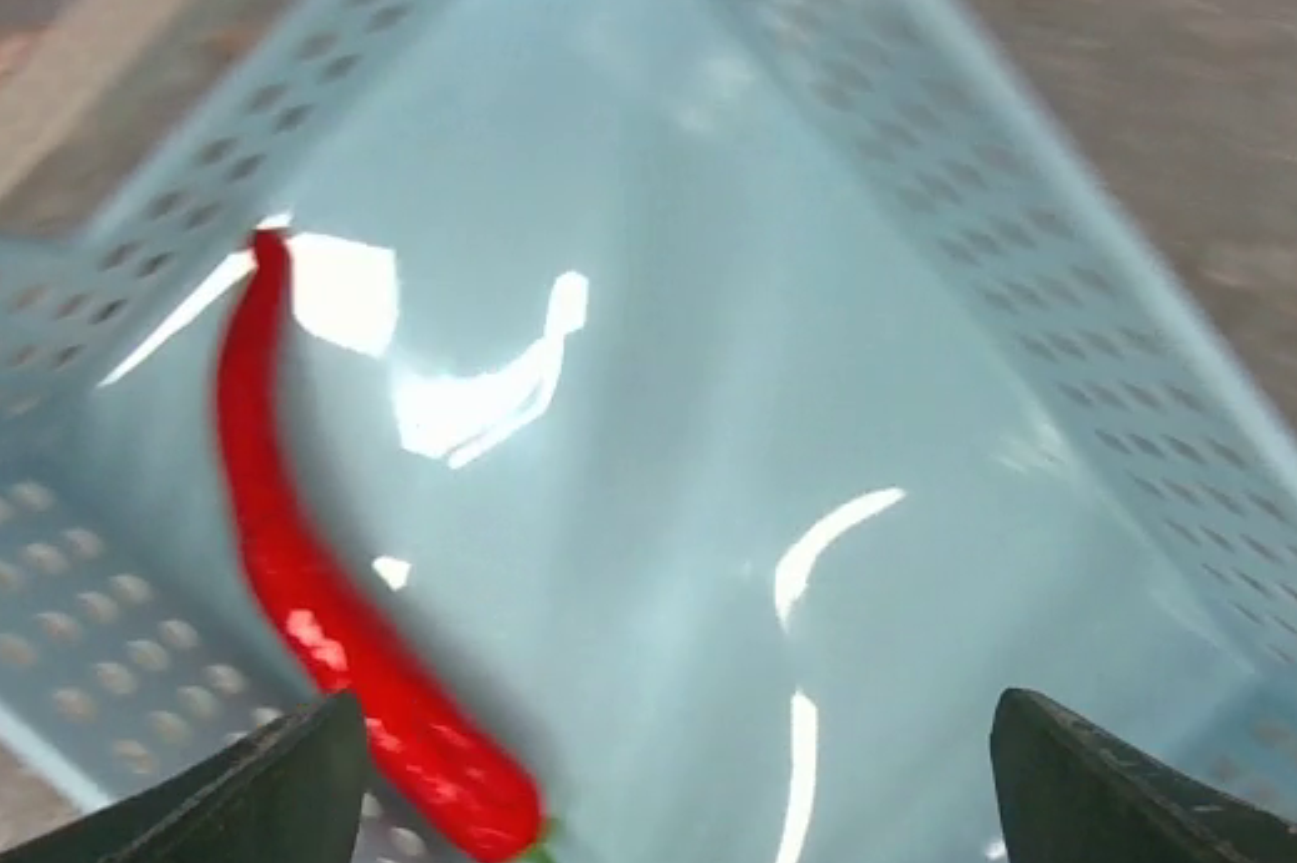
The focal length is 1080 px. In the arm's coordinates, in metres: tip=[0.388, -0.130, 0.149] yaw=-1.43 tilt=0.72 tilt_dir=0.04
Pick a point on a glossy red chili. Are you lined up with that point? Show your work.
Glossy red chili: pixel (452, 769)
Where the gripper would land, going straight down: (641, 574)
Gap right in the picture ≈ -0.046 m
Gap up in the picture ≈ -0.042 m
Picture right, in the arm's axes = (cos(yaw), sin(yaw)) = (cos(-1.43), sin(-1.43)) = (0.140, -0.990)
Picture up, in the arm's axes = (-sin(yaw), cos(yaw)) = (0.990, 0.140)
Move = gap right × picture right + gap up × picture up = -0.046 × (0.140, -0.990) + (-0.042) × (0.990, 0.140) = (-0.048, 0.040) m
Goal = tip + move = (0.388, -0.130) + (-0.048, 0.040) = (0.340, -0.090) m
Distance to move = √((-0.048)² + 0.040²) = 0.062 m
Lined up (within 0.02 m)? 0.062 ≥ 0.02, so no
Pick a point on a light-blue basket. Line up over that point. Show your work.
Light-blue basket: pixel (796, 447)
Where the gripper would land, going straight down: (641, 574)
Gap right in the picture ≈ 0.041 m
Gap up in the picture ≈ 0.033 m
Picture right, in the arm's axes = (cos(yaw), sin(yaw)) = (cos(-1.43), sin(-1.43)) = (0.140, -0.990)
Picture up, in the arm's axes = (-sin(yaw), cos(yaw)) = (0.990, 0.140)
Move = gap right × picture right + gap up × picture up = 0.041 × (0.140, -0.990) + 0.033 × (0.990, 0.140) = (0.038, -0.036) m
Goal = tip + move = (0.388, -0.130) + (0.038, -0.036) = (0.426, -0.166) m
Distance to move = √(0.038² + (-0.036)²) = 0.052 m
Lined up to begin with (within 0.02 m)? 0.052 ≥ 0.02, so no
